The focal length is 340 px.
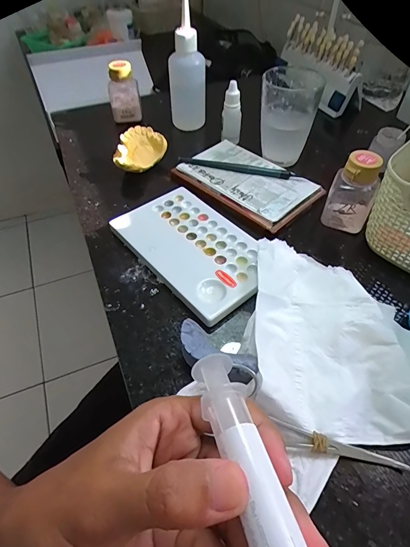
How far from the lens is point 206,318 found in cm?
26.7

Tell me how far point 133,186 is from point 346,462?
347 mm

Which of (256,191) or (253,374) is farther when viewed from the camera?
(256,191)

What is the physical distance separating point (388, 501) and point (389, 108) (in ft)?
1.940

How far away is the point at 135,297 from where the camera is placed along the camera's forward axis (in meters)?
0.290

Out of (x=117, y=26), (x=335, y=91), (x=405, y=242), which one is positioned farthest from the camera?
(x=117, y=26)

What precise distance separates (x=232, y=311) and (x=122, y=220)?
0.485 ft

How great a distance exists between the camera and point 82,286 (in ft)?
4.628

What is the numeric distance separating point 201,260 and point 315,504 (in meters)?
0.195

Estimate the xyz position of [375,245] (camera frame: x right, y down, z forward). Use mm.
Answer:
(157, -26, 309)

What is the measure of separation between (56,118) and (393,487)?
57.0cm

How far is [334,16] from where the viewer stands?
0.553m

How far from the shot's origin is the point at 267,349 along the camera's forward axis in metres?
0.238

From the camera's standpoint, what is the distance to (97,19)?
0.918 meters

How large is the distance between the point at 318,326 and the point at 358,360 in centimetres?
3.6

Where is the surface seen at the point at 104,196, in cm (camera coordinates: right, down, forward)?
(-11.7, -8.9, 39.1)

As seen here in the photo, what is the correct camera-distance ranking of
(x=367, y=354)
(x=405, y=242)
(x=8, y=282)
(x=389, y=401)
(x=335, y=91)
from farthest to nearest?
(x=8, y=282) → (x=335, y=91) → (x=405, y=242) → (x=367, y=354) → (x=389, y=401)

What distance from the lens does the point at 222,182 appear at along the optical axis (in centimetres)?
37.4

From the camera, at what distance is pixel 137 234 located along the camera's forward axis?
324 millimetres

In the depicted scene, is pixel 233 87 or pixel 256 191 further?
pixel 233 87

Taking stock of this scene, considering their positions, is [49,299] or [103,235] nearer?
[103,235]

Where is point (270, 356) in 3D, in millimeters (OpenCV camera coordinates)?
(46, 59, 236)

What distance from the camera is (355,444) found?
212mm
